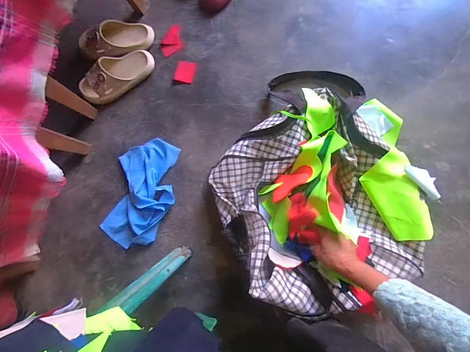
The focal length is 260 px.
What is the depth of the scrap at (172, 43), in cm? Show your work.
Edges: (171, 25), (171, 55)
True span across the line of sight ≈ 8.5 cm
Span in the image = 55 - 25 = 30 px
Depth = focal length * true span / span in the image = 260 * 8.5 / 30 = 73.7 cm
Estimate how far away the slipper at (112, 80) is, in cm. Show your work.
Edges: (82, 96), (148, 51)
True span across the line of sight ≈ 21.8 cm
Span in the image = sqrt((148 - 82)^2 + (96 - 51)^2) = 80 px
Depth = focal length * true span / span in the image = 260 * 21.8 / 80 = 70.8 cm
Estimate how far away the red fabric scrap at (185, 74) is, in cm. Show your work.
Edges: (187, 61), (182, 83)
True span across the line of sight ≈ 6.3 cm
Span in the image = sqrt((187 - 182)^2 + (83 - 61)^2) = 23 px
Depth = focal length * true span / span in the image = 260 * 6.3 / 23 = 71.2 cm
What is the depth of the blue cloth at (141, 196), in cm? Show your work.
Edges: (158, 137), (127, 249)
True span across the line of sight ≈ 30.0 cm
Span in the image = sqrt((158 - 127)^2 + (249 - 137)^2) = 116 px
Depth = focal length * true span / span in the image = 260 * 30.0 / 116 = 67.2 cm
